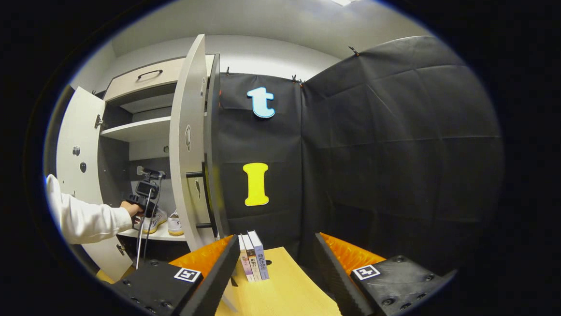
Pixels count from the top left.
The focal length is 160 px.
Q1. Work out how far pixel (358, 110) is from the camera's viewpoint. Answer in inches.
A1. 30.1 inches.

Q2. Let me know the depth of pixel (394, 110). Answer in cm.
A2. 56.7 centimetres.

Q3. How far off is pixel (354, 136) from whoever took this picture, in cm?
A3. 80.4 centimetres.

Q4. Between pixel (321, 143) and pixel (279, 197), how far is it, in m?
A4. 0.540 metres.

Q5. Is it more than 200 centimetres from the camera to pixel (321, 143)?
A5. No.

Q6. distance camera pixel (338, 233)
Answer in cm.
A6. 84.4 centimetres.

